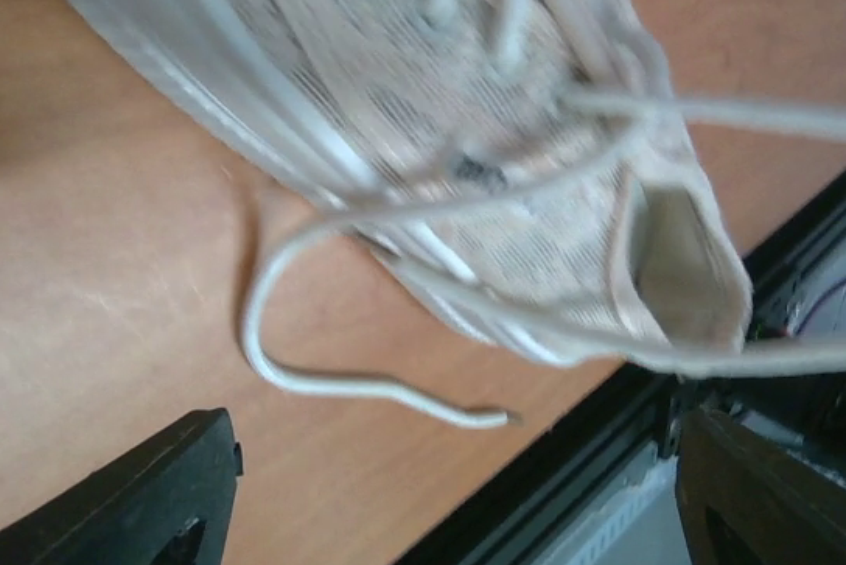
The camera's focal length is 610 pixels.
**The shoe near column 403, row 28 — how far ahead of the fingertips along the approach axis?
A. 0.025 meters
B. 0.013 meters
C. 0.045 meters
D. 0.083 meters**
C

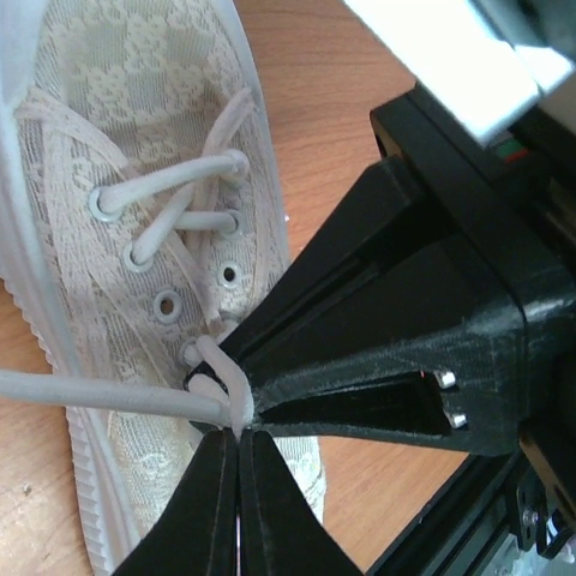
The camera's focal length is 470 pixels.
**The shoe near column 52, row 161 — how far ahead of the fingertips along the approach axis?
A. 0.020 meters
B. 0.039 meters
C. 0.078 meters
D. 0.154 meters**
B

